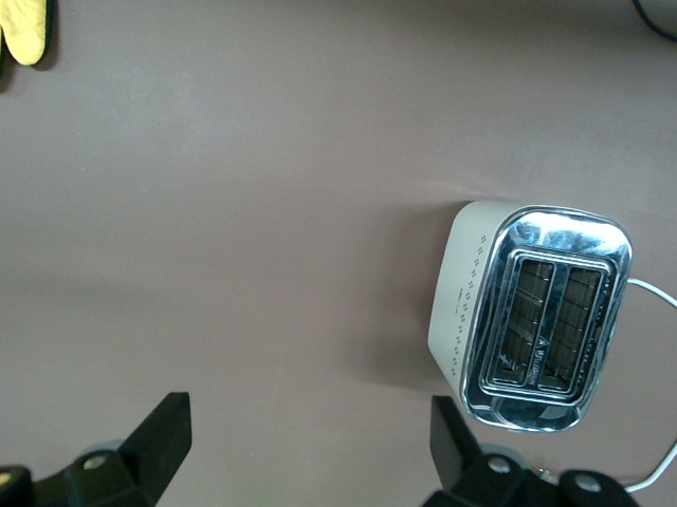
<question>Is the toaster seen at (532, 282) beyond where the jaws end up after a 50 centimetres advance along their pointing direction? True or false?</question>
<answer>False.</answer>
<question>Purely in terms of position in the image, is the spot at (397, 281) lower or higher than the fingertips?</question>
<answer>Higher.</answer>
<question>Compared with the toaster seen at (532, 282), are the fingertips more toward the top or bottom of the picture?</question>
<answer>Bottom.</answer>
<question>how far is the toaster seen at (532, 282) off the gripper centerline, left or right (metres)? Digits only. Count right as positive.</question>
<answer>0.222</answer>
